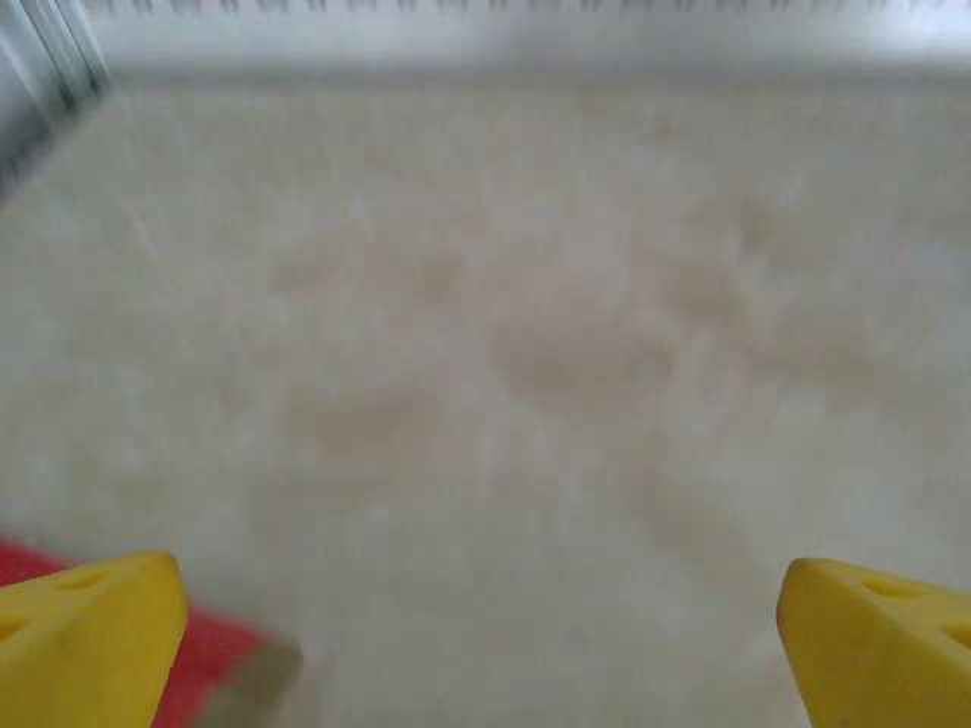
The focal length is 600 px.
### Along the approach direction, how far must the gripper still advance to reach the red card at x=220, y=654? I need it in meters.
0.033

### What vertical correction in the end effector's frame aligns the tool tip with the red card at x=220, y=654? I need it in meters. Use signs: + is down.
0.059

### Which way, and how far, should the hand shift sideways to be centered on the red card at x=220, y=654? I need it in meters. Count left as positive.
0.066

